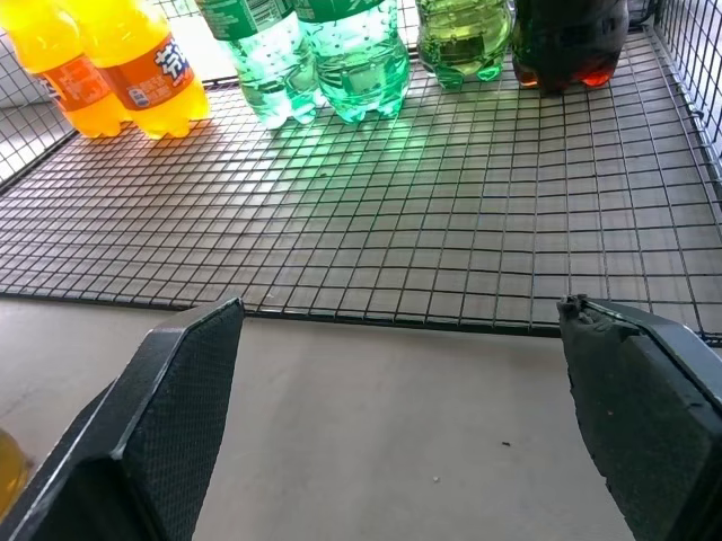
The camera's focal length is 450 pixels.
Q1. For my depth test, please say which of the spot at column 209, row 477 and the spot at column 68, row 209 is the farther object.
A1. the spot at column 68, row 209

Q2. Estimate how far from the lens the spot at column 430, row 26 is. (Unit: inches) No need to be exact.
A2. 11 inches

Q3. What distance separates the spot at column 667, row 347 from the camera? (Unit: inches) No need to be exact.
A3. 3 inches

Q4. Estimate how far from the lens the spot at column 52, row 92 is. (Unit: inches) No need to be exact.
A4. 14 inches

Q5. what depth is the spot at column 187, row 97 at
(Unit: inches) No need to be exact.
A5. 14 inches

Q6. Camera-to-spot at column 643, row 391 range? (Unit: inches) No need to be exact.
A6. 3 inches

